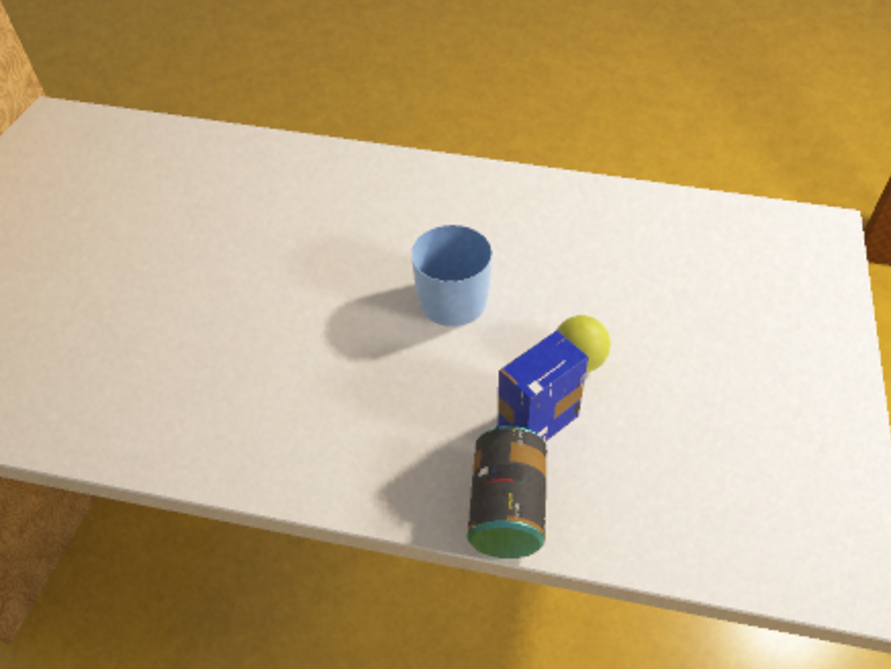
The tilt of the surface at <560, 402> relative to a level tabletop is 90°.
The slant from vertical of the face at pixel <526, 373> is 90°.
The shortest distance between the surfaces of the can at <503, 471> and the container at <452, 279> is 18.4cm.
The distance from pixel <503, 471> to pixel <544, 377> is 10.1cm.
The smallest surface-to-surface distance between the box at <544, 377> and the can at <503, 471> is 0.7cm.
